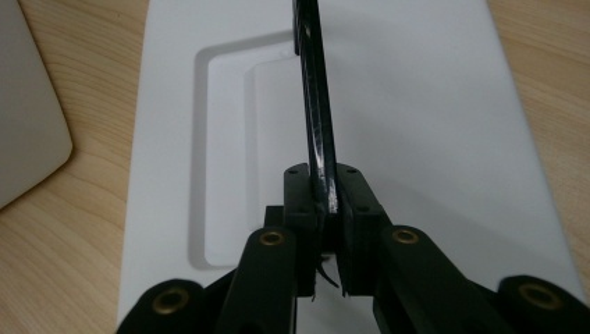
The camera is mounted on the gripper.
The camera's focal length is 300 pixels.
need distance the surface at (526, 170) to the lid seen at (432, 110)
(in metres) The vector from the surface at (526, 170) to the lid seen at (432, 110) has a length of 0.04 m.
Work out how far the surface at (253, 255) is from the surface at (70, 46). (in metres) The Euclidean distance from the surface at (253, 255) to the surface at (70, 46) measures 0.24 m.
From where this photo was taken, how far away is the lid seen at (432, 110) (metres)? From where the picture was taken, the lid seen at (432, 110) is about 0.13 m away.
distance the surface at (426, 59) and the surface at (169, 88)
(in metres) The distance separating the surface at (426, 59) and the surface at (169, 88) is roughly 0.13 m.
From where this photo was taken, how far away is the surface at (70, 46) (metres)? The distance from the camera to the surface at (70, 46) comes out to 0.21 m.
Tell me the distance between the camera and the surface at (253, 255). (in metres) Looking through the camera, the surface at (253, 255) is about 0.06 m away.
